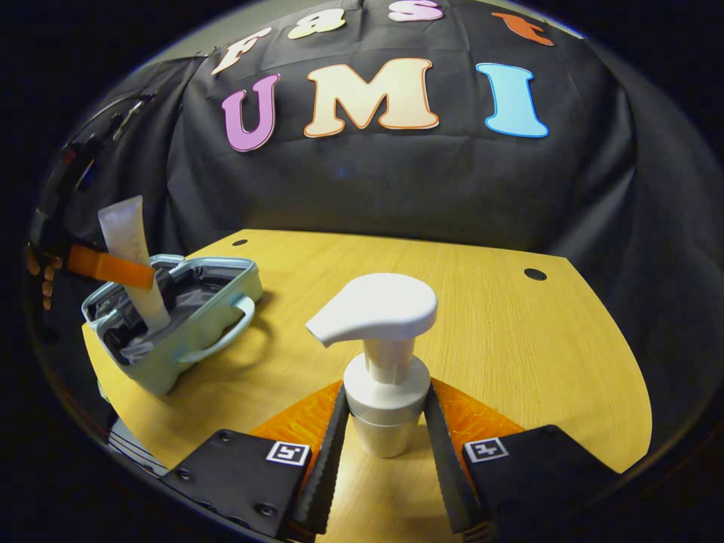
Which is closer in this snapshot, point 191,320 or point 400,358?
point 400,358

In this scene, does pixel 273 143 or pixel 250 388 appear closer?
pixel 250 388

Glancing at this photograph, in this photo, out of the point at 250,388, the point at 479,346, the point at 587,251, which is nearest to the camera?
the point at 250,388

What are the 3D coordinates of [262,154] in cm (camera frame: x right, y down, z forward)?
(-36.5, -47.0, 71.2)

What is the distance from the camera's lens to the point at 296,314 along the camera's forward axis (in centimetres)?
41.9

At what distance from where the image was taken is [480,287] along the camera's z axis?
467mm

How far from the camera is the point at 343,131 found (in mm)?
609

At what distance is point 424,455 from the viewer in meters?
0.173

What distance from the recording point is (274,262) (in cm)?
62.5

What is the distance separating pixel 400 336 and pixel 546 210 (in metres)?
0.748

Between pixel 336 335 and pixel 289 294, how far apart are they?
42.0 cm

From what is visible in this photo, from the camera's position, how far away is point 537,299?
1.343 ft

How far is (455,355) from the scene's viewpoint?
312 millimetres

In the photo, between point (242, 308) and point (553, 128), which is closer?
point (242, 308)

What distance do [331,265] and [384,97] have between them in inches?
22.63

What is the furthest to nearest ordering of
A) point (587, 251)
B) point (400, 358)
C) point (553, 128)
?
1. point (587, 251)
2. point (553, 128)
3. point (400, 358)

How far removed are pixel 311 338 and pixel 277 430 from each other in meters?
0.289

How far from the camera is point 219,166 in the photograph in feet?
2.561

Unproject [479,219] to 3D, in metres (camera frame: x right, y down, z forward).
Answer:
(0.341, -0.176, 0.635)

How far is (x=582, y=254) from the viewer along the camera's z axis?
1.845 feet

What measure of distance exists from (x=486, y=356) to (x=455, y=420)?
26.5 centimetres

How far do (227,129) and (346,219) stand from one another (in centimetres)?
67.7

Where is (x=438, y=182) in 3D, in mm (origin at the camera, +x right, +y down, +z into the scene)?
(211, -290, 617)
